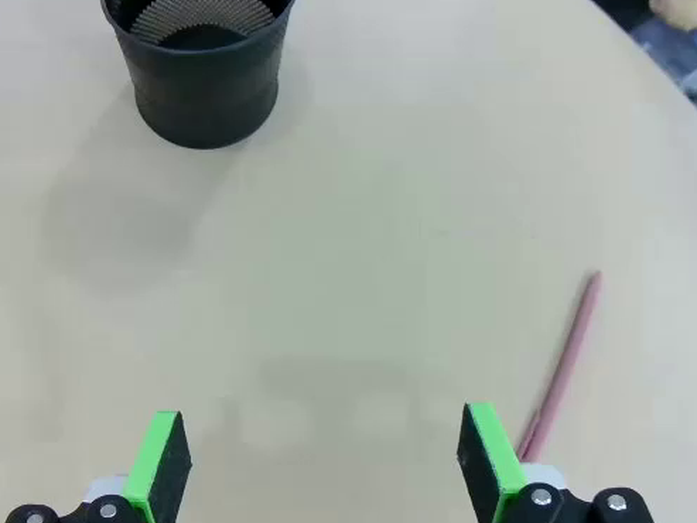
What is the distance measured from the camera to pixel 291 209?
0.275m

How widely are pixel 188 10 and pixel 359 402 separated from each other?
0.760ft

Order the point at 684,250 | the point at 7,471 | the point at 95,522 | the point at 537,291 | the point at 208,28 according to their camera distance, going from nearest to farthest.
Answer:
the point at 95,522 → the point at 7,471 → the point at 208,28 → the point at 537,291 → the point at 684,250

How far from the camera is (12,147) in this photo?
24.6 cm

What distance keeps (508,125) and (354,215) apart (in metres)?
0.123

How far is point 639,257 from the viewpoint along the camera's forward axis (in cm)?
32.3

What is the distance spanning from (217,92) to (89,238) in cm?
10.5

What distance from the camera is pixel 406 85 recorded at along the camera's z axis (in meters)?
0.304

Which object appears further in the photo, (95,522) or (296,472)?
(296,472)

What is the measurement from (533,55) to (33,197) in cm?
33.6

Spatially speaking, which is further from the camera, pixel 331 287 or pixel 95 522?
pixel 331 287

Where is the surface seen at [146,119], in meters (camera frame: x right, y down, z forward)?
(-0.109, -0.078, 0.258)

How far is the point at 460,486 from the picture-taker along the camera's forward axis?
269 mm

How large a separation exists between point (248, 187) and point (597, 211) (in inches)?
8.95

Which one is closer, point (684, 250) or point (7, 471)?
point (7, 471)

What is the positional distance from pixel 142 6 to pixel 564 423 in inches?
13.13

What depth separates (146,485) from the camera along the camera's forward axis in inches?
3.86

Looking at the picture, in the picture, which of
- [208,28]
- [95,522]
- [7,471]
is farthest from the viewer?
[208,28]

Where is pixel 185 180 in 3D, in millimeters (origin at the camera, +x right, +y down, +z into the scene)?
(-87, -44, 265)

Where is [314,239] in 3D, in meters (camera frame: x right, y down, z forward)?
(-0.018, -0.012, 0.275)

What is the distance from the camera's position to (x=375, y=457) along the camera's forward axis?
0.859ft

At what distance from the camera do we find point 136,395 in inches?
9.49

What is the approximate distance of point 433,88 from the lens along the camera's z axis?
0.307 m
